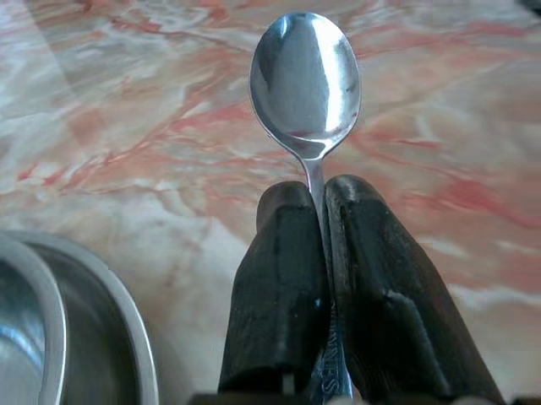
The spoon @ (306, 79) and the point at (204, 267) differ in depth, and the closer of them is the spoon @ (306, 79).
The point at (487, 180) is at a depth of 20.0 centimetres.
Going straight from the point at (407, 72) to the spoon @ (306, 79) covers 21.9 centimetres.
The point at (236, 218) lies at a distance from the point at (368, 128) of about 12.0 centimetres.
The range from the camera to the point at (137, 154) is 24.1 centimetres.
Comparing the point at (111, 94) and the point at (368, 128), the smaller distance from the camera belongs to the point at (368, 128).
